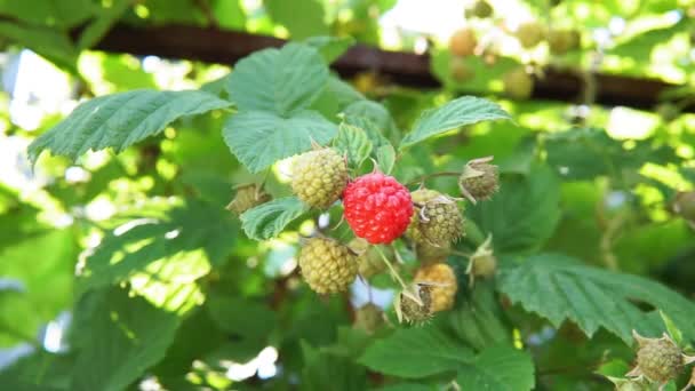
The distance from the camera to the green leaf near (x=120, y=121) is 15.8 inches.
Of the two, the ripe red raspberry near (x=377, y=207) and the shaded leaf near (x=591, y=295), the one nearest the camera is the ripe red raspberry.
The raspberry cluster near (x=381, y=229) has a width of 2.8 inches.
